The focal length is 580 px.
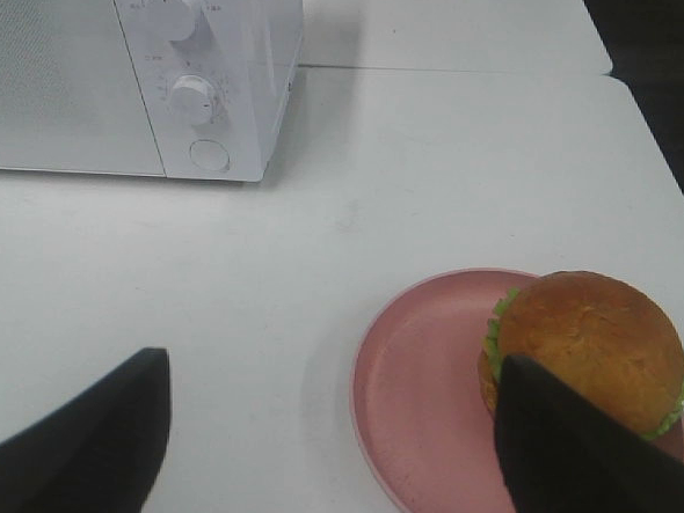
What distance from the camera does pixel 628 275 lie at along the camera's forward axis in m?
0.47

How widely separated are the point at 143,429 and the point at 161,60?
414 mm

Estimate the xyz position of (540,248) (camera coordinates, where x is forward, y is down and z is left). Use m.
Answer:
(0.494, -0.007, -0.169)

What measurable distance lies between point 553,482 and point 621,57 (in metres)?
2.25

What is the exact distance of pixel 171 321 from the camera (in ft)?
1.48

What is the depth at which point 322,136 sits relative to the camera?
610 millimetres

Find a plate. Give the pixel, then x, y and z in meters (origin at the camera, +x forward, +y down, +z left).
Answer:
[414,413], at (0.388, 0.104, -0.048)

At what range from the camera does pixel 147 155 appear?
0.53 meters

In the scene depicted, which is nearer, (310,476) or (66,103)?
(310,476)

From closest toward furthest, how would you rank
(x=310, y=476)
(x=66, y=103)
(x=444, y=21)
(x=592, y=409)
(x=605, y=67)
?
(x=592, y=409) → (x=310, y=476) → (x=66, y=103) → (x=605, y=67) → (x=444, y=21)

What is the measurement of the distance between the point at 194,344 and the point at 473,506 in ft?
0.73

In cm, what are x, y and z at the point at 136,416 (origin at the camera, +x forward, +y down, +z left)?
(9.8, 2.7, 3.4)

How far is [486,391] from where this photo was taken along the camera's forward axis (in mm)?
373

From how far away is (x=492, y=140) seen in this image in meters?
0.60

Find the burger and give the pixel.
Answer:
[583,343]

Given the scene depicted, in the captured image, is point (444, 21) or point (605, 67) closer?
point (605, 67)

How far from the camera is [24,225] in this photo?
0.53 m

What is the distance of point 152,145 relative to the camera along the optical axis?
0.52 m

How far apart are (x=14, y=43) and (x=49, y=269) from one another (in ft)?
0.60
